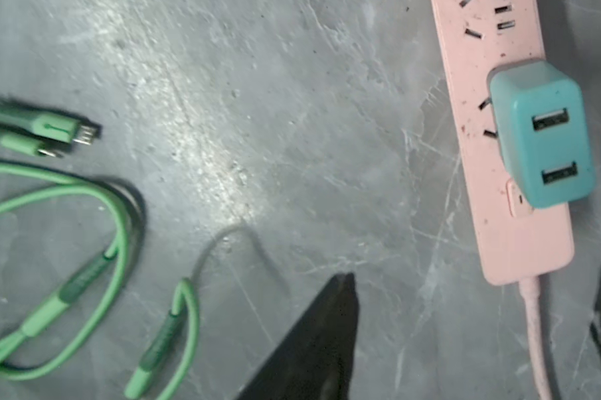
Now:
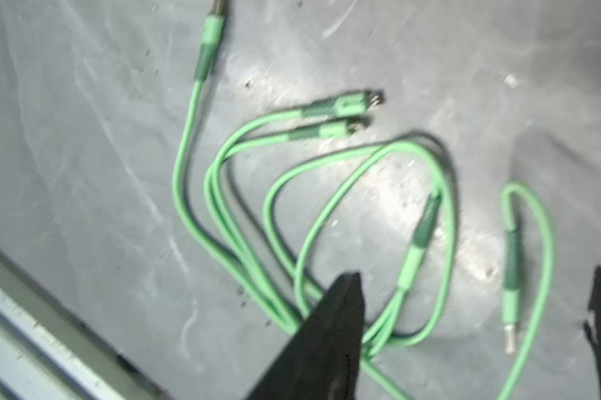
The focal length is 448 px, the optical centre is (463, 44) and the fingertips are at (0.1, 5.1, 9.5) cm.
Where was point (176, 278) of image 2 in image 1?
out of view
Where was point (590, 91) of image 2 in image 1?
[311, 218]
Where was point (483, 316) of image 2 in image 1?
[111, 373]
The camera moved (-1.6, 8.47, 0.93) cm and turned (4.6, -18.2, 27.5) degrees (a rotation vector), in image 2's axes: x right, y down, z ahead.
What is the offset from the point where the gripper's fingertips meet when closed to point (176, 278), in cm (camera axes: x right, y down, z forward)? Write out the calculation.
Same point in image 1: out of view, so can't triangulate
Depth ≈ 24.0 cm
Right of the camera ≈ -15.4 cm
Down from the camera ≈ 11.8 cm
Offset = (right, down, depth) - fingertips = (-15.4, 11.8, 24.0) - (0.1, 5.1, 9.5) = (-15.5, 6.7, 14.5) cm
Between the fingers? no
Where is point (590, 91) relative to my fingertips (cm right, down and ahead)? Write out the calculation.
Same point in image 1: (311, 218)
Lens distortion: small
With the camera's turn undone = (311, 218) rotated by (-4.6, 18.2, -27.5) degrees = (556, 273)
Disparity in y = 273 - 91 = 182 px
Pixels from centre = 273 - 44 = 229 px
Depth = (focal length × move down - pixels from centre × move ahead) / disparity = (448 × 8.47 - 229 × 0.93) / 182 = (3794.56 - 212.97) / 182 = 3581.59 / 182 = 19.7 cm
Right of the camera ≈ 5.6 cm
Down from the camera ≈ 1.9 cm
Offset = (right, down, depth) - fingertips = (5.6, 1.9, 19.7) - (0.1, 5.1, 9.5) = (5.5, -3.2, 10.2) cm
Between the fingers? no
